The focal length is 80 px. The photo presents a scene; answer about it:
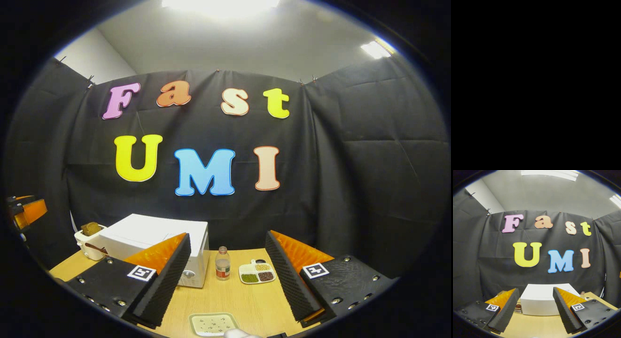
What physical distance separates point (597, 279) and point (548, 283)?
824 mm

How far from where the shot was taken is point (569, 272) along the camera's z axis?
0.905 meters

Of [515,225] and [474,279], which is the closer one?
[474,279]

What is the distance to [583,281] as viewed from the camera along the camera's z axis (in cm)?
86.5

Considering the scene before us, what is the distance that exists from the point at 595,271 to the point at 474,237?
1.786m

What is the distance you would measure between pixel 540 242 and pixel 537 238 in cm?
7.2

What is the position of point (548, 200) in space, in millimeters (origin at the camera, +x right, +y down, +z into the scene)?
(372, -1856, 1716)

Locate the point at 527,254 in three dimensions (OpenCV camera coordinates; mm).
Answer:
(-109, 5, 902)

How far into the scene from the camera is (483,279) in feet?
2.372

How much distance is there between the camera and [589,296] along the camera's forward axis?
625mm

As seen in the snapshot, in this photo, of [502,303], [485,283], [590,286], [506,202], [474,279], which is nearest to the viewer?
[502,303]

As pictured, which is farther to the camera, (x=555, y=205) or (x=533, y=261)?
(x=555, y=205)

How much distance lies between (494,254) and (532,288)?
2.069 ft

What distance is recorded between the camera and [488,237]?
0.831m

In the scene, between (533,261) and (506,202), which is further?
(506,202)

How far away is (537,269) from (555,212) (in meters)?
1.081

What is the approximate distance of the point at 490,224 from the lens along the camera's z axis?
0.886m

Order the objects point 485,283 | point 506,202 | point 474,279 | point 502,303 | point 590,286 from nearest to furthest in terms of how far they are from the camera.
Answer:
point 502,303 < point 474,279 < point 485,283 < point 590,286 < point 506,202

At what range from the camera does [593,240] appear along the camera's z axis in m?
0.985

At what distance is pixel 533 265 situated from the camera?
875mm

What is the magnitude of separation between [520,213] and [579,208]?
1.996 metres

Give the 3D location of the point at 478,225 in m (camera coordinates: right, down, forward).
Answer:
(-0.792, -0.448, 0.715)

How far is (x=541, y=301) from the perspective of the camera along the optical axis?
0.408 m
